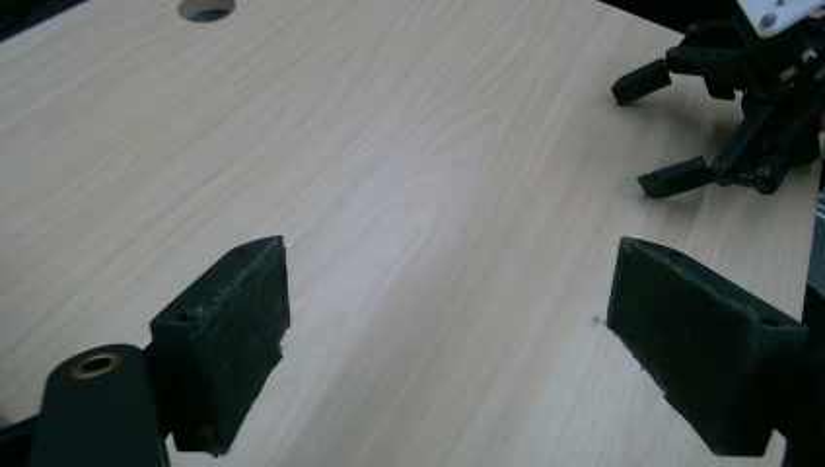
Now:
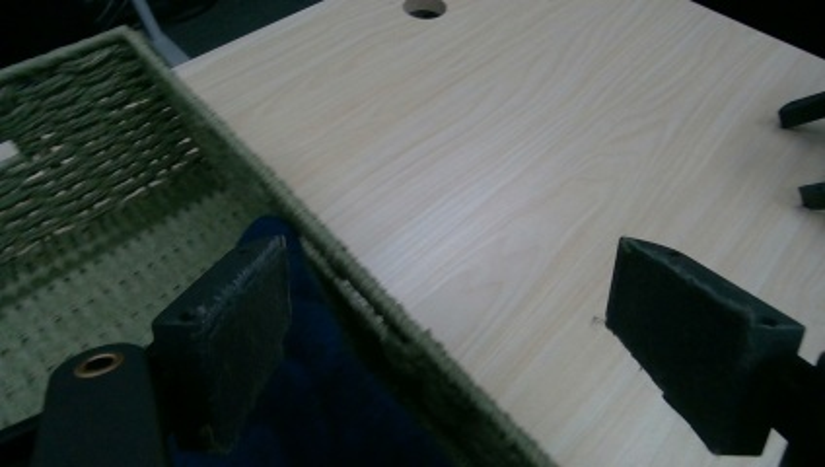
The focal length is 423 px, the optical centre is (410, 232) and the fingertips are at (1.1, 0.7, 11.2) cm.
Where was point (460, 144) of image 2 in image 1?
[246, 186]
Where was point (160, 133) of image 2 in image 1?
out of view
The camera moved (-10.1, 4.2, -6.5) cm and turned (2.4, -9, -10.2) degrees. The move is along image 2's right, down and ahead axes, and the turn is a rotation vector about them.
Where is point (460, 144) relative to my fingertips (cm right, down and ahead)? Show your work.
Same point in image 1: (246, 186)
Lens distortion: small
With the camera's turn undone = (246, 186) rotated by (-2.4, 9, 10.2) degrees = (327, 184)
Parallax in x = 327 − 460 = -133 px
Pixels from centre = 327 − 410 = -83 px
Depth = (focal length × move right − pixels from centre × move ahead) / parallax = (423 × (-10.1) − (-83) × (-6.5)) / (-133) = (-4272.3 − 539.5) / (-133) = -4811.8 / (-133) = 36.2 cm
Right of the camera = (x − centre x) × depth / focal length = (460 − 410) × 36.2 / 423 = 4.3 cm
Down from the camera = (y − centre y) × depth / focal length = (144 − 232) × 36.2 / 423 = -7.5 cm
Offset = (right, down, depth) − fingertips = (4.3, -7.5, 36.2) − (1.1, 0.7, 11.2) = (3.2, -8.2, 25.0) cm
Between the fingers? no
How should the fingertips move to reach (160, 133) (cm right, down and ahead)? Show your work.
Same point in image 1: out of view, so can't triangulate
Depth by eye ≈ 29.2 cm
Right of the camera ≈ -17.4 cm
Down from the camera ≈ -6.9 cm
Offset = (right, down, depth) − fingertips = (-17.4, -6.9, 29.2) − (1.1, 0.7, 11.2) = (-18.5, -7.6, 18.0) cm
Between the fingers? no
